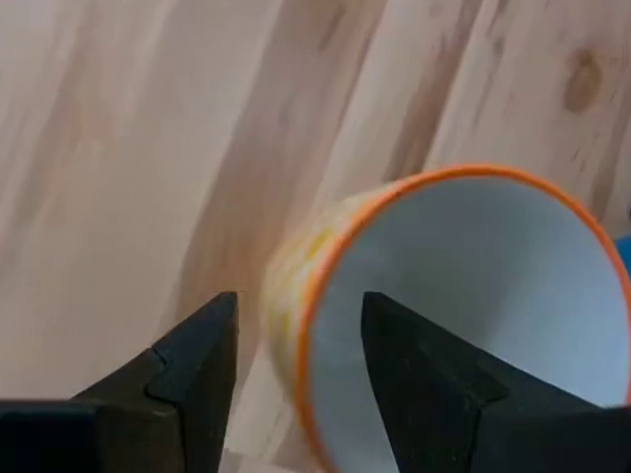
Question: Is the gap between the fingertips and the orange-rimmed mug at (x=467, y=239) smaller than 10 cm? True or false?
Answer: true

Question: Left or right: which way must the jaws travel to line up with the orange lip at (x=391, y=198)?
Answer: right

